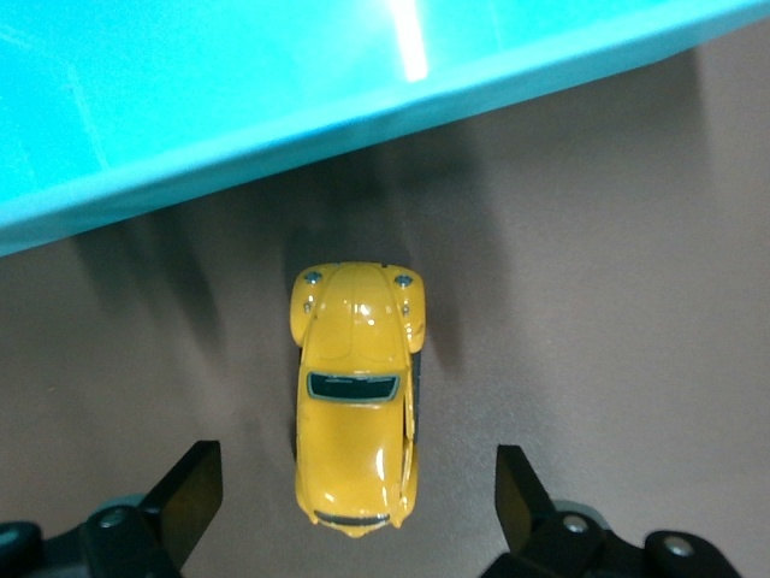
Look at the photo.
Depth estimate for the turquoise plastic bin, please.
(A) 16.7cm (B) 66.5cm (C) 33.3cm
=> (A)
